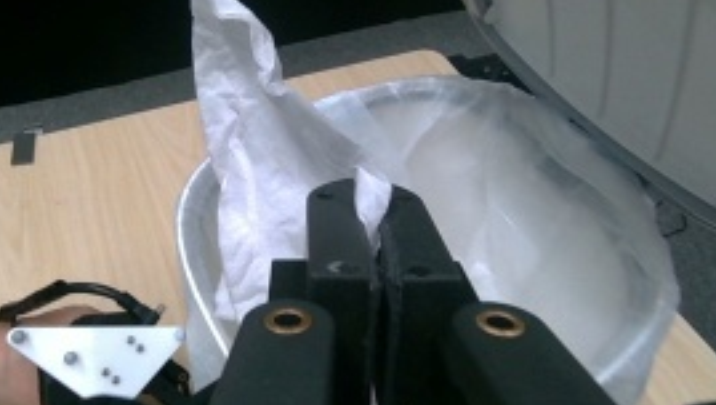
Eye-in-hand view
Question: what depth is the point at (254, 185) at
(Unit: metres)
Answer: Close to 0.137 meters.

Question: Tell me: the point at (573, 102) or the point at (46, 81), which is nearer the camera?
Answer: The point at (573, 102), it seems.

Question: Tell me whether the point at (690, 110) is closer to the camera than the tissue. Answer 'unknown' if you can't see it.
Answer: No.

